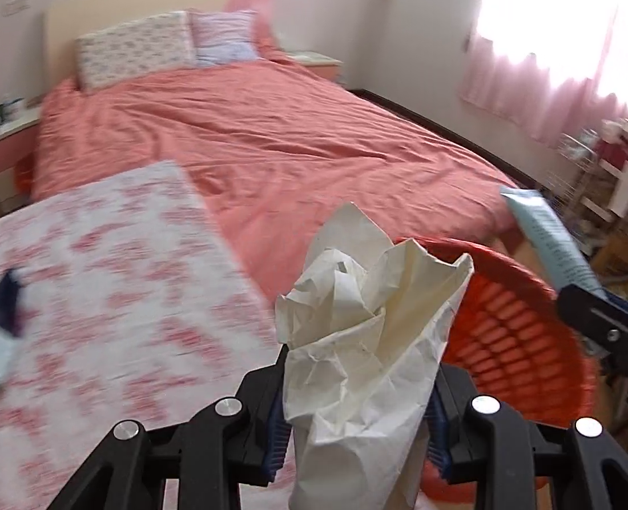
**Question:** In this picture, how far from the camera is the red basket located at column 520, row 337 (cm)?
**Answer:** approx. 37.0 centimeters

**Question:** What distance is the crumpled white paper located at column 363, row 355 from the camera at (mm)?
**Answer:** approx. 84 millimeters

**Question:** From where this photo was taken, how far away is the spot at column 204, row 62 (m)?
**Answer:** approx. 1.764 meters

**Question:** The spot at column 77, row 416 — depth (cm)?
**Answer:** approx. 18.8 centimeters

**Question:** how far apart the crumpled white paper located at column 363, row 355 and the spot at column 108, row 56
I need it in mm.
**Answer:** approx. 2078 millimeters

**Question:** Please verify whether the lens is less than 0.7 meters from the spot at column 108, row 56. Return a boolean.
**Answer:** false

